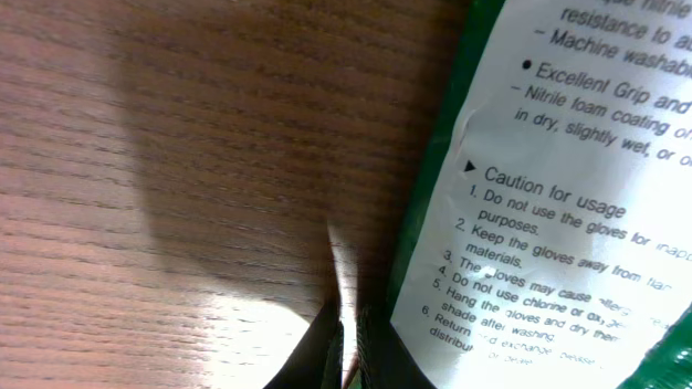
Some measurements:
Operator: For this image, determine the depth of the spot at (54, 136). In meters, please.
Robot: Estimated at 0.067m.
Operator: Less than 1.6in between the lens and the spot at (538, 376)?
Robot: No
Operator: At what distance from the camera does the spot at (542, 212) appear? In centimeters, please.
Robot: Roughly 6.8cm.
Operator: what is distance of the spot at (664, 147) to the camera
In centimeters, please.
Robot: Somewhere near 6.4cm.
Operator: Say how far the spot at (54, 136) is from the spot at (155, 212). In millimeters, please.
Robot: Roughly 23mm in a straight line.
